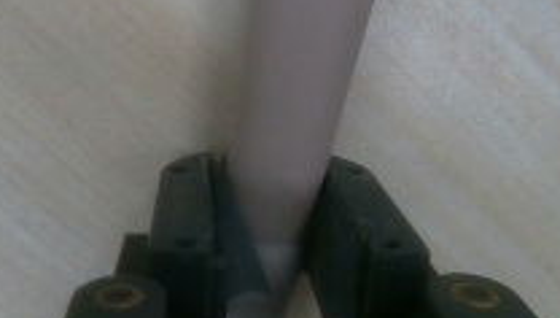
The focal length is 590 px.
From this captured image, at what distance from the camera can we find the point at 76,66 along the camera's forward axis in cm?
10.6

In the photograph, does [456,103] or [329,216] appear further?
[456,103]

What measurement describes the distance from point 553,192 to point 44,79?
10.1 centimetres

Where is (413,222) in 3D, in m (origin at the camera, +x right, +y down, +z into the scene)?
(0.026, 0.013, 0.120)

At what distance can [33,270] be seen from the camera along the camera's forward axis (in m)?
0.11

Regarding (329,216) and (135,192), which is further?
(135,192)

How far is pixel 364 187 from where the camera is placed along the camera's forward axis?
0.287 ft

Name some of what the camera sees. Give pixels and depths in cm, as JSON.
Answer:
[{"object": "pale rod-like handle", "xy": [310, 41], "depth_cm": 7.6}]

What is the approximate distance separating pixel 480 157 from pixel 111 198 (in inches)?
2.84

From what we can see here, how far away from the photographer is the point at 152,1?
0.10 meters

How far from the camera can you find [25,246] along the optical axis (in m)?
0.11

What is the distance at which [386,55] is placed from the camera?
11.2 cm

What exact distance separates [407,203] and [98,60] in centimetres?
6.6

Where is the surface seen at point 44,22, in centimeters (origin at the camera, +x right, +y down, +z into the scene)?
(-4.3, -2.5, 10.3)

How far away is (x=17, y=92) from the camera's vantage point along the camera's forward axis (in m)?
0.10

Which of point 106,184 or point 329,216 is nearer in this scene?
point 329,216

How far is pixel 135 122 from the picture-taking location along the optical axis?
10.9 cm
